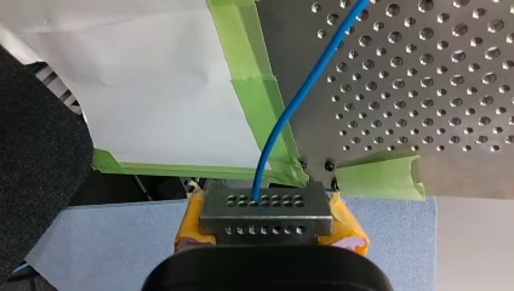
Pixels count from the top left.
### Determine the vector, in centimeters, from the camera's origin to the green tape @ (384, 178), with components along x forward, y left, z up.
(35.0, -12.1, -2.2)

